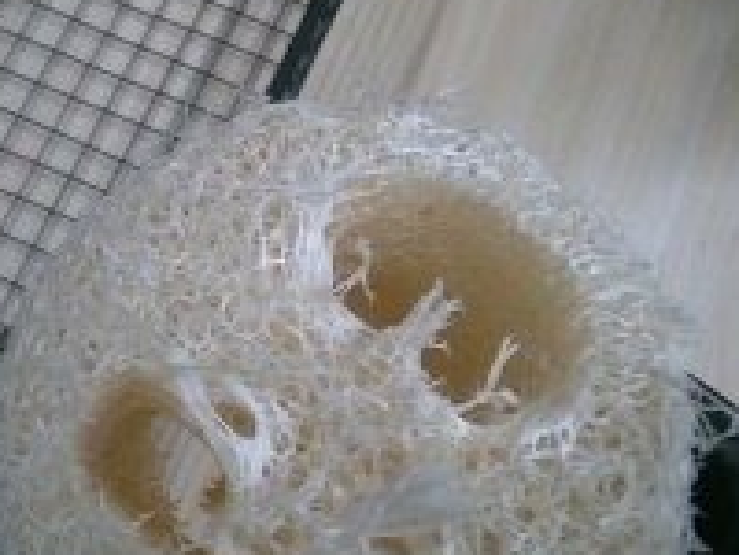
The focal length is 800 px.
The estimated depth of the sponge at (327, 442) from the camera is 5 cm.
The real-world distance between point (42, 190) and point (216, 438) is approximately 22 cm.
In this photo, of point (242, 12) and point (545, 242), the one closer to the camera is point (545, 242).
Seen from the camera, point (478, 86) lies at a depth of 30 cm.
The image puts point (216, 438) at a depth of 5 cm.
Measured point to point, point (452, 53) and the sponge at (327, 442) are 26 cm apart.
